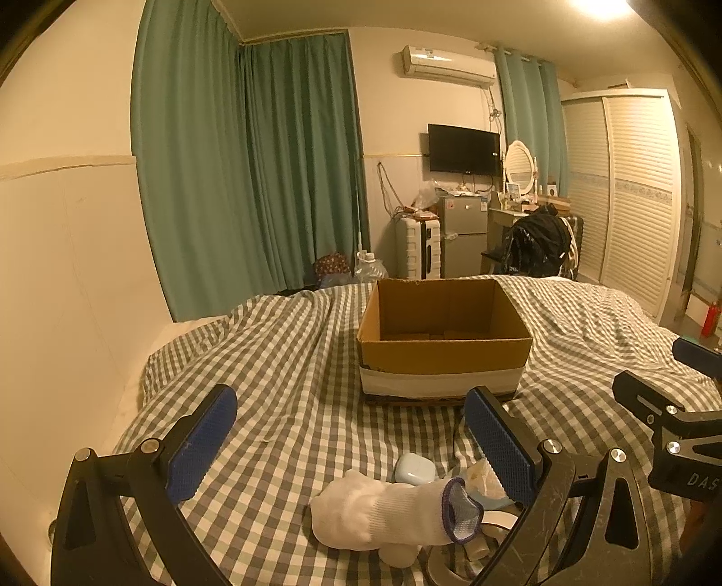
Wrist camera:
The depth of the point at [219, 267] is 1285 mm.
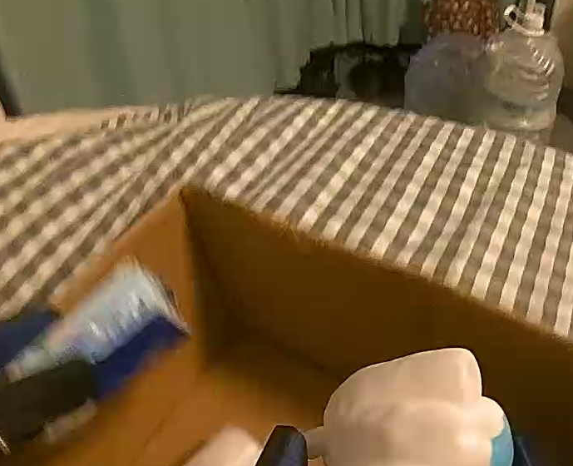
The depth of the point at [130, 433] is 256 mm.
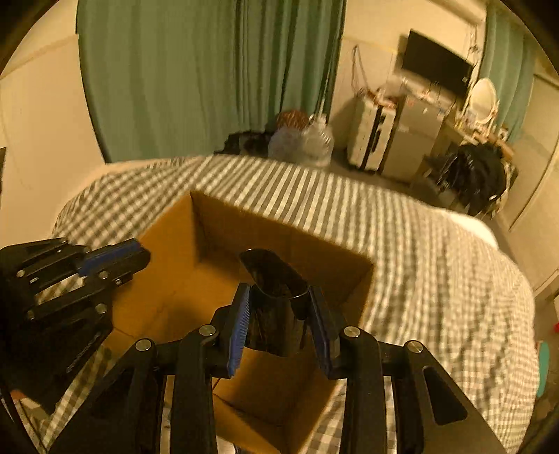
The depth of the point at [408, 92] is 1216 mm.
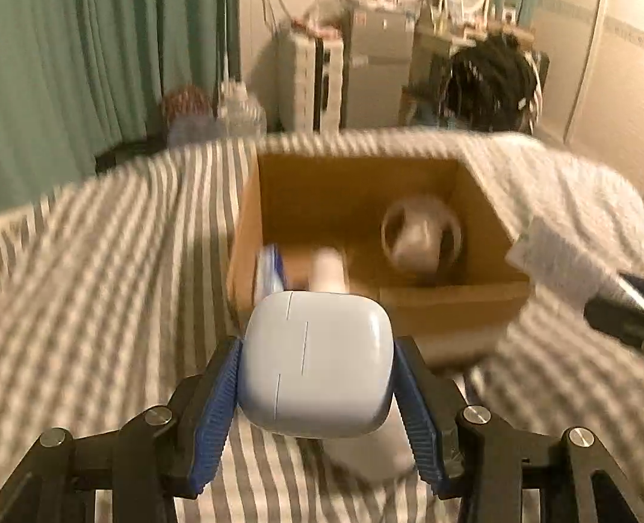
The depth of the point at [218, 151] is 562 mm.
